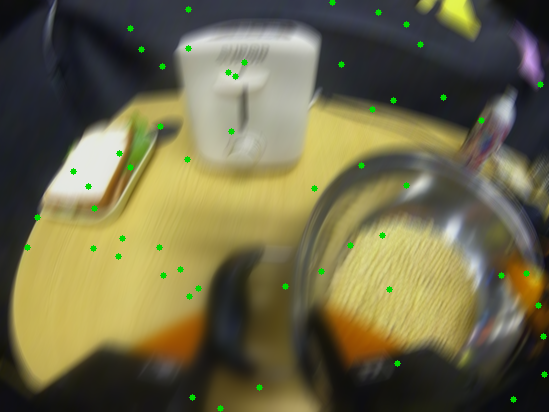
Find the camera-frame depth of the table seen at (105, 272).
154 millimeters

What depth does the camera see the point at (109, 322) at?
127 millimeters

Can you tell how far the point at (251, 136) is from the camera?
192 millimeters

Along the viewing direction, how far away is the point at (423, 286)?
168 millimeters

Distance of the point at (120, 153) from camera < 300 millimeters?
Yes

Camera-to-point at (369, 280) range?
171 millimeters

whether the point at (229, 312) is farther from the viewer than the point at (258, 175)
No

